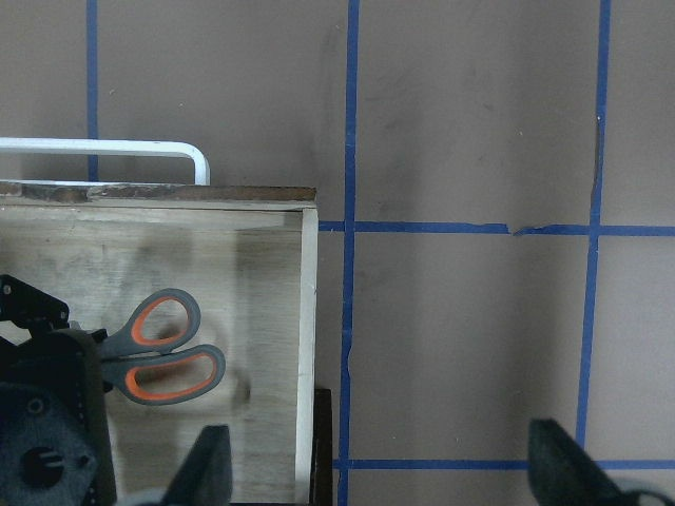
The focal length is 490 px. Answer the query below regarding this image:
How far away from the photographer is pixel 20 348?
0.234m

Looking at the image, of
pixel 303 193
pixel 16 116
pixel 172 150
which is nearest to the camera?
pixel 303 193

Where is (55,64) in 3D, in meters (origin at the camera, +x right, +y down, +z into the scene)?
(-0.265, -0.178, 0.455)

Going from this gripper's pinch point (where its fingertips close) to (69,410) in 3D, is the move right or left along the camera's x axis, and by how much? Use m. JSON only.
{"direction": "left", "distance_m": 0.137}

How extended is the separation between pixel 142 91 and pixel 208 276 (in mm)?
213

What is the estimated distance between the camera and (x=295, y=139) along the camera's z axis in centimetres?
46.4

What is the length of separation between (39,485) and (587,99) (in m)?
0.515

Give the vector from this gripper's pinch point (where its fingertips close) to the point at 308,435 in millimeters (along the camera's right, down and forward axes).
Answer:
(-32, 60, 157)

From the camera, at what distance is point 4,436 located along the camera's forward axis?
0.218 meters

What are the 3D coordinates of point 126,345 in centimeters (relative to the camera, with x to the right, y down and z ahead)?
(-15.1, 6.4, 34.7)

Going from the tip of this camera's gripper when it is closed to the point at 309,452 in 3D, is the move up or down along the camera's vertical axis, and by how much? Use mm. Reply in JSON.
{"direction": "down", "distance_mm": 71}

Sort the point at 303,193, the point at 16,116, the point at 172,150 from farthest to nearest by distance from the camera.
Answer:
the point at 16,116 → the point at 172,150 → the point at 303,193

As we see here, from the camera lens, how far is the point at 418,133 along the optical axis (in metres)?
0.466

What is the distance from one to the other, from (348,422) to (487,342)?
0.159 metres

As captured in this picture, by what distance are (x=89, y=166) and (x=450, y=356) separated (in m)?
0.394

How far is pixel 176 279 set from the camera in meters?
0.362

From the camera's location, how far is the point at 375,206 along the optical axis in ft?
1.544

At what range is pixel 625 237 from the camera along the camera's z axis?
0.478m

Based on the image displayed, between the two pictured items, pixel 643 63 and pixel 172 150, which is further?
pixel 643 63

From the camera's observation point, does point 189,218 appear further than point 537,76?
No

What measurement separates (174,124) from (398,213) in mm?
228

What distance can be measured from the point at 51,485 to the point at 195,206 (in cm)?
16.9

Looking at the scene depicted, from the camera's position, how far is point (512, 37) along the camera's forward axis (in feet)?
1.515

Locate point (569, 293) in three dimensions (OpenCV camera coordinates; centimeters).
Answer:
(22.6, 3.8, 48.1)

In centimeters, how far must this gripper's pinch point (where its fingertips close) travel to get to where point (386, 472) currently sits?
36.9

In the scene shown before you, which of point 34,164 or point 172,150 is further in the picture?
point 34,164

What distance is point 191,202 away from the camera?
0.306 m
